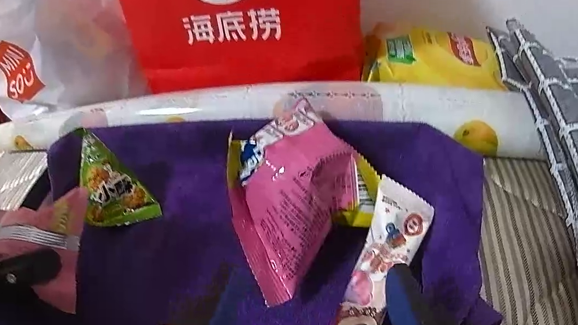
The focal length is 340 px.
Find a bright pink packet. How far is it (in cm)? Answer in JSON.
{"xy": [293, 174], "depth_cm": 16.7}
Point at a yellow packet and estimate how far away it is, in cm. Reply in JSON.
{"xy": [402, 53], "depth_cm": 28.8}
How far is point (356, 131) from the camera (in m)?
0.238
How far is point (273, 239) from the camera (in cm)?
17.2
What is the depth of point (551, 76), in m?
0.198
